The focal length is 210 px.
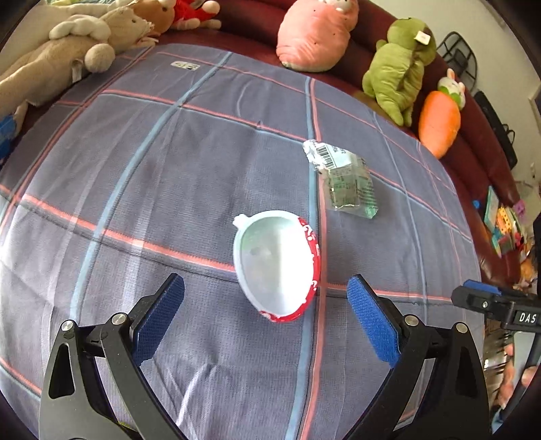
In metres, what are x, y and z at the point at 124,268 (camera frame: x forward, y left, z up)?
(0.115, 0.094, -0.032)

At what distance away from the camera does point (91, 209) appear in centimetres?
12.1

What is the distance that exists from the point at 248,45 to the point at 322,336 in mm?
809

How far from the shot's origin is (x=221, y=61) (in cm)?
28.8

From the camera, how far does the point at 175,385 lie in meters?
0.091

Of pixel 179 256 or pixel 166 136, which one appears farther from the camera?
pixel 166 136

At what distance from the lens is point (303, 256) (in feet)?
0.454

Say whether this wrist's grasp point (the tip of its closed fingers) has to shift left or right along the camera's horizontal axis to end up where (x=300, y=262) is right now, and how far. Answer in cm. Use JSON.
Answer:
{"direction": "right", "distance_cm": 2.5}

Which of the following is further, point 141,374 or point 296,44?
point 296,44

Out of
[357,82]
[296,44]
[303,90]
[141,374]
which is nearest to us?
[141,374]

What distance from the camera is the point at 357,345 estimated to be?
0.459 feet

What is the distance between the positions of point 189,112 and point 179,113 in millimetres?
11

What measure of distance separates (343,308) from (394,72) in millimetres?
788

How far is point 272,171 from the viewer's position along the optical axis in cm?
19.5

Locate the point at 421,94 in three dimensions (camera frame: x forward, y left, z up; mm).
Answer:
(598, -705, 564)

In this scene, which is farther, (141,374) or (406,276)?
(406,276)

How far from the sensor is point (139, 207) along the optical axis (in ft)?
0.449

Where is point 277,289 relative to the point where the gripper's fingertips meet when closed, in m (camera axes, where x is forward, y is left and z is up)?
(0.009, -0.009, -0.013)

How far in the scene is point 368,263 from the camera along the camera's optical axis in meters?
0.182

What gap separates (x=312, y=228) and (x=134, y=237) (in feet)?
0.471

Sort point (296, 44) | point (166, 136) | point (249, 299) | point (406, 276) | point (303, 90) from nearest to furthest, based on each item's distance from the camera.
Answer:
point (249, 299)
point (166, 136)
point (406, 276)
point (303, 90)
point (296, 44)

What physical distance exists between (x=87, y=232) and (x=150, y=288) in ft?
0.221

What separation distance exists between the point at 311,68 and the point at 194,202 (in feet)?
2.215

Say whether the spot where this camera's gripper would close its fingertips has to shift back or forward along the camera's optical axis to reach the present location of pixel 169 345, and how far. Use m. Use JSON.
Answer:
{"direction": "back", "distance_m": 0.027}

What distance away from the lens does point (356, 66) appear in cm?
60.7

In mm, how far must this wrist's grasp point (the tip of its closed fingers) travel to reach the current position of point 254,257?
19

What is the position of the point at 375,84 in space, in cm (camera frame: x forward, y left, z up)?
(57.4, -41.6, 51.0)
